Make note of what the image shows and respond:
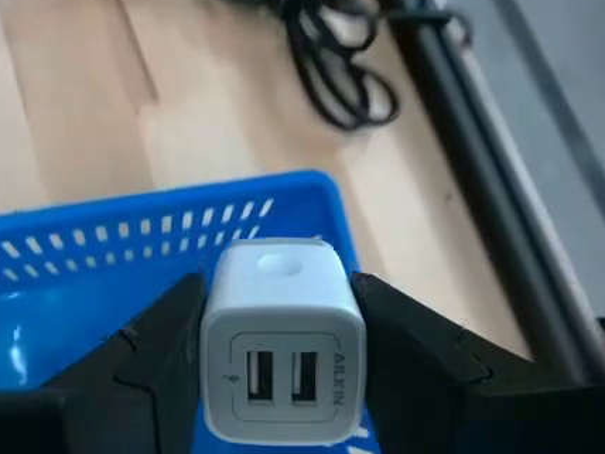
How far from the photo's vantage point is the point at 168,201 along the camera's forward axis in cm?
14.6

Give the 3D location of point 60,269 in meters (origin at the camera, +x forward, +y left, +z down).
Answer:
(0.163, 0.091, 0.016)

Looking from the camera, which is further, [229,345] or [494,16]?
[494,16]

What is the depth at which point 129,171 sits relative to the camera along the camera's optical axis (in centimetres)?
19.6

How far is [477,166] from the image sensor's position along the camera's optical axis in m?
0.242

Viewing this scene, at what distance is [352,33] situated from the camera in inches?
9.68

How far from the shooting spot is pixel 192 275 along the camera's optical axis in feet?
0.339

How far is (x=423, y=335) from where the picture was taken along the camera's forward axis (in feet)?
0.249

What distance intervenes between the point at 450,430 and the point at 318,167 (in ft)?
0.558

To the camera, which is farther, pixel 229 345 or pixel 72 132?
pixel 72 132

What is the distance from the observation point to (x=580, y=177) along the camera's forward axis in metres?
1.264

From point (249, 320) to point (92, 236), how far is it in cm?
9.5

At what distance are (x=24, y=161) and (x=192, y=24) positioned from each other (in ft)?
0.345

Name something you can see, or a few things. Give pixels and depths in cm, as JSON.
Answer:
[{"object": "small blue slotted plastic basket", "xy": [3, 293], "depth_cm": 16.6}, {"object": "white cube-shaped USB wall charger", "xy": [283, 338], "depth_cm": 8.0}]

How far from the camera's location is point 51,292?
0.567 feet

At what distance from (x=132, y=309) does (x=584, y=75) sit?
1.421 metres

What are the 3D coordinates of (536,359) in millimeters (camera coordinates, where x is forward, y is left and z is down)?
(239, -112, 64)

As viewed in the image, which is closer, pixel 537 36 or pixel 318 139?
pixel 318 139
